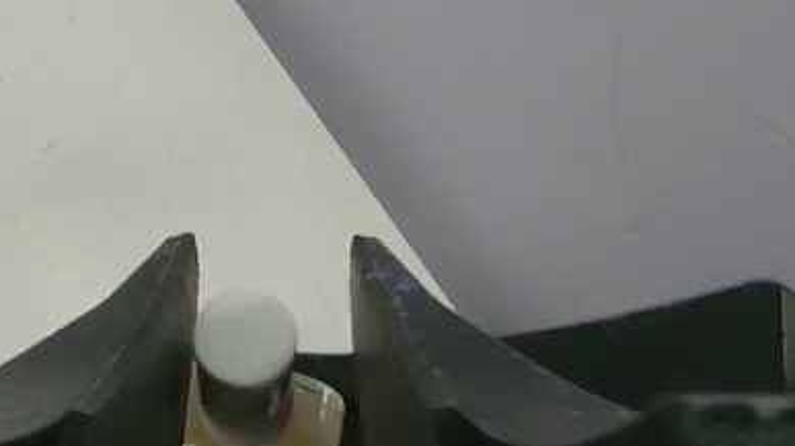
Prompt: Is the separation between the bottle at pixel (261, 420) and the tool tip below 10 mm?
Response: No.

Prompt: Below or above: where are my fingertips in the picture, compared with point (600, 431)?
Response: Above.

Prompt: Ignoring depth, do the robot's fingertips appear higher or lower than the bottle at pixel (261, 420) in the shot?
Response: Higher.

